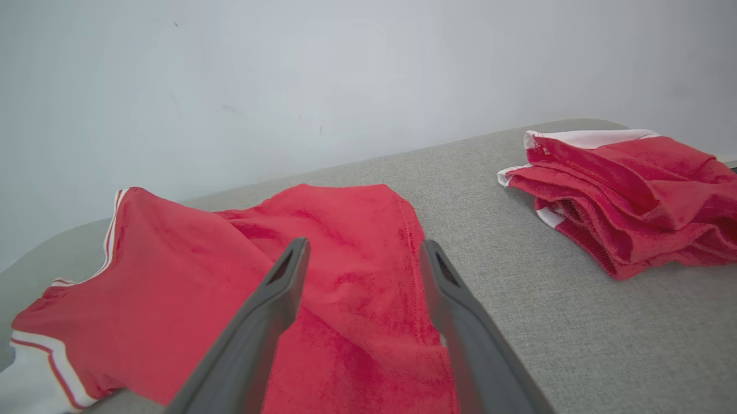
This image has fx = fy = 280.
Depth to point x=73, y=57, please. Answer: ~513 millimeters
So how far is point x=372, y=161 from point x=107, y=187? Answer: ~727 millimeters
For this photo, is point x=372, y=161 or point x=346, y=250 closer to the camera? Answer: point x=346, y=250
What distance is point x=679, y=93 from the camera at? Answer: ~548 millimeters
Looking at this photo, what's the depth of point x=370, y=254? Answer: ~223 millimeters
I'd like the distance from the camera to point x=107, y=187. Answer: ~702 millimeters
Distance of point x=685, y=202 from the lens? Answer: ~177 millimeters
